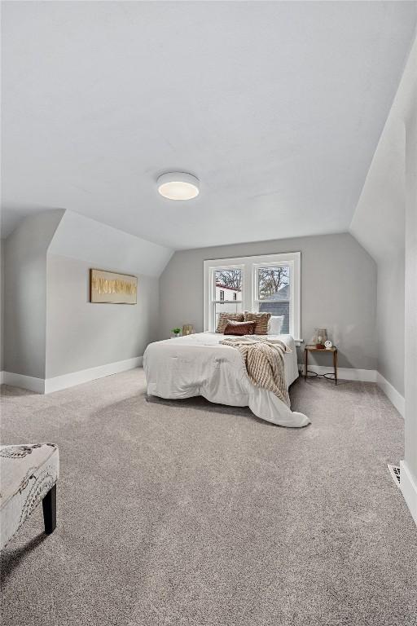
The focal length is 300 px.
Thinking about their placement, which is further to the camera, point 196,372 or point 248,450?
point 196,372

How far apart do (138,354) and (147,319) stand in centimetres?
78

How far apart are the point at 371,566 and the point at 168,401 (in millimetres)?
2729

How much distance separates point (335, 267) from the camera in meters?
5.07

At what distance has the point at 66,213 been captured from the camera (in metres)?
3.94

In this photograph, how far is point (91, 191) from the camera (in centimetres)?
340

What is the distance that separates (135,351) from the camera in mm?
6113

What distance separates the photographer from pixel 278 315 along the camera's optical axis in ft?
18.2

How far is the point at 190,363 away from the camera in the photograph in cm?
364

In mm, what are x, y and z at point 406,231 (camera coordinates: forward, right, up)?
(1981, 1299, 531)

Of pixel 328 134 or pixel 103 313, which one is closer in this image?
pixel 328 134

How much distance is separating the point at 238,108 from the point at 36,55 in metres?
1.18

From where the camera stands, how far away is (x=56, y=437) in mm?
2760

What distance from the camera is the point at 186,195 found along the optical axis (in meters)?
3.12

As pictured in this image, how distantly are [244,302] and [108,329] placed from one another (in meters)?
2.56

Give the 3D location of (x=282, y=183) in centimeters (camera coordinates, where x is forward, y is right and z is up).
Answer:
(316, 77, 135)

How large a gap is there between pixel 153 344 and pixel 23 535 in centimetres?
244

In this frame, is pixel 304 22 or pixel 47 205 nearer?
pixel 304 22

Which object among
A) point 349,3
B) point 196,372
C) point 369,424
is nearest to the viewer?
point 349,3

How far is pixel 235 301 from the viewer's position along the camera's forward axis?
5.99m

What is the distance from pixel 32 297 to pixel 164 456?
324cm

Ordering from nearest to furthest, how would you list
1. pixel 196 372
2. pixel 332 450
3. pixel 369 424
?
1. pixel 332 450
2. pixel 369 424
3. pixel 196 372

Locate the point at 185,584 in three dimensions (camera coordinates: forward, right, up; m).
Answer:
(1.28, -0.10, -1.15)
